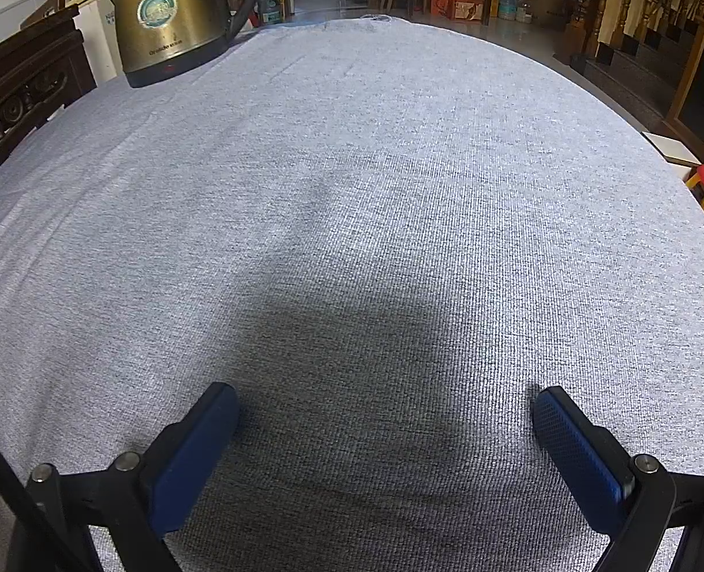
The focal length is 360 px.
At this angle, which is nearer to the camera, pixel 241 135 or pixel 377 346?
pixel 377 346

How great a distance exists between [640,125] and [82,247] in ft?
8.315

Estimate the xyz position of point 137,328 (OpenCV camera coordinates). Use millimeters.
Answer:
(-98, 19, 139)

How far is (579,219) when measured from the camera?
16.3 cm

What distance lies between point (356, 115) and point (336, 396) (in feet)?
0.644

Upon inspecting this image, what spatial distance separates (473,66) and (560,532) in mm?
386

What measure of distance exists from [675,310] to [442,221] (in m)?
0.134

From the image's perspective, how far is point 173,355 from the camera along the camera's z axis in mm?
131

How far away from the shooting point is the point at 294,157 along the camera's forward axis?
8.06 inches

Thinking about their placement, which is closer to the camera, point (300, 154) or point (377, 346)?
point (377, 346)

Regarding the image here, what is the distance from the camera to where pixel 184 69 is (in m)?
0.354

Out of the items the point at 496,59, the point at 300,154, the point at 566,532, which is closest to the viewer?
the point at 566,532

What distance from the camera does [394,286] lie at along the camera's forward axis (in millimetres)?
144

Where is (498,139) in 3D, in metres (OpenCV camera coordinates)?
(0.097, -0.099, 0.210)

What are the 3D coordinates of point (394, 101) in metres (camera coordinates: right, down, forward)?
(0.031, -0.143, 0.247)

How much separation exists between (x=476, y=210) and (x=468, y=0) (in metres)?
4.126

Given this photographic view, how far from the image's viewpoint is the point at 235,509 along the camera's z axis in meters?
0.096

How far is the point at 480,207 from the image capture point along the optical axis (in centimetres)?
17.0

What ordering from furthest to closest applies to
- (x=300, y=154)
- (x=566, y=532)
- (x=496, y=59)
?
1. (x=496, y=59)
2. (x=300, y=154)
3. (x=566, y=532)

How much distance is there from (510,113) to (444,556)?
0.283 m

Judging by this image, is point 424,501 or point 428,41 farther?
point 428,41

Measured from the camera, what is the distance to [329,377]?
0.123 metres

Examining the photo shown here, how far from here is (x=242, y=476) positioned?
0.337 feet
